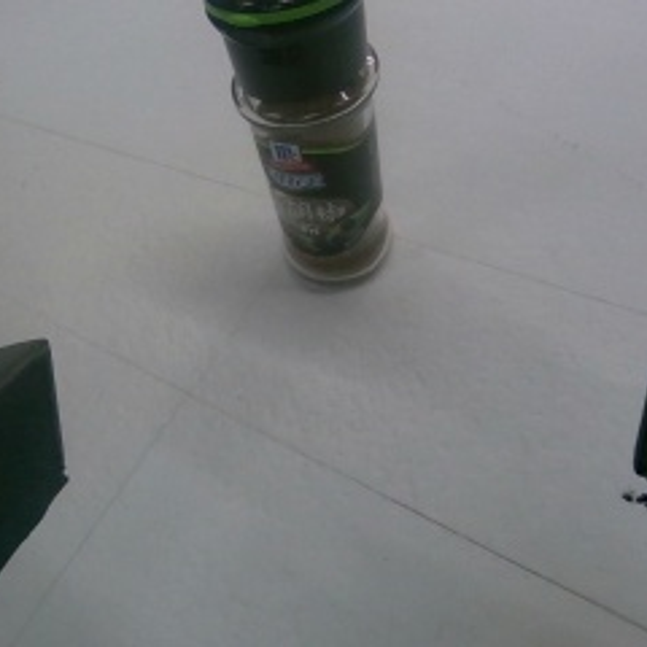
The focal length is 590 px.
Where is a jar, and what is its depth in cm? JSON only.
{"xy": [316, 163], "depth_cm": 16.9}
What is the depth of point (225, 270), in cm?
23.7
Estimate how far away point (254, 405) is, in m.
0.201
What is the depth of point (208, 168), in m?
0.273
